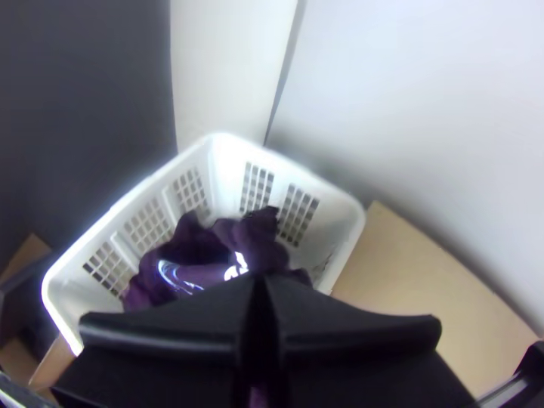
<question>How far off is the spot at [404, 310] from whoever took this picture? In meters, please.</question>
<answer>Looks like 0.439 m.</answer>
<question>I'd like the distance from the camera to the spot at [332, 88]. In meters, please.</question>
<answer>Approximately 0.692 m.</answer>
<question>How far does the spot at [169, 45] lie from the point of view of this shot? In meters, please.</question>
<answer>I'd say 0.926 m.</answer>
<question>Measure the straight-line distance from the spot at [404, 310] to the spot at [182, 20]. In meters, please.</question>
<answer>Just about 1.193 m.</answer>
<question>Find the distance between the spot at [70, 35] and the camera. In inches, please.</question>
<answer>19.2 in from the camera.</answer>
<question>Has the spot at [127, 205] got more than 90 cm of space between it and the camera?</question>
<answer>nope</answer>
